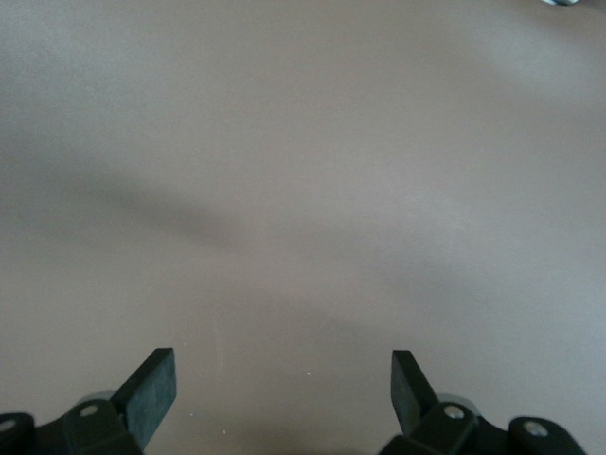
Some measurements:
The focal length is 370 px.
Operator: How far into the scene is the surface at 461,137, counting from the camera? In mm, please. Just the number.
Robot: 317
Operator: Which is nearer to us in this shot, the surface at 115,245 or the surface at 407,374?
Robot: surface at 407,374
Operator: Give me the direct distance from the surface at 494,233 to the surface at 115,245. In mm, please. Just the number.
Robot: 332
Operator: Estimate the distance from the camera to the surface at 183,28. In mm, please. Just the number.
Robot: 269
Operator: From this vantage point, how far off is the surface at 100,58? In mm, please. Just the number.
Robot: 265
